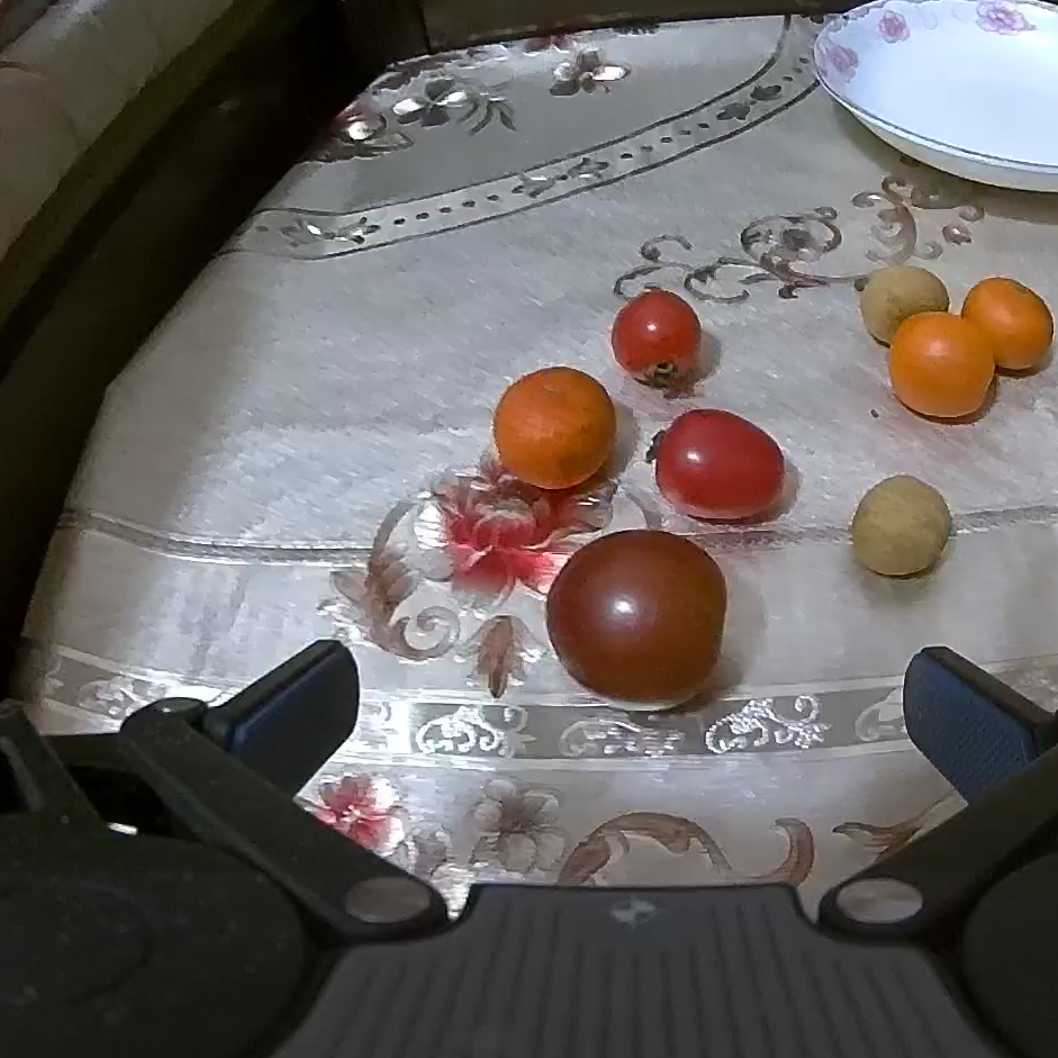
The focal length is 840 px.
Q1. Give an estimate of the distance between the small red tomato near (721,464) and the white floral bowl near (995,89).
a: 27 cm b: 15 cm c: 8 cm
A1. a

Q2. Edge to edge, how wide is the small red tomato near (721,464)?
a: 3 cm b: 14 cm c: 5 cm d: 9 cm
A2. a

Q3. checking depth order, the white floral bowl or the tan round fruit near (902,521) nearer the camera?
a: the tan round fruit b: the white floral bowl
A3. a

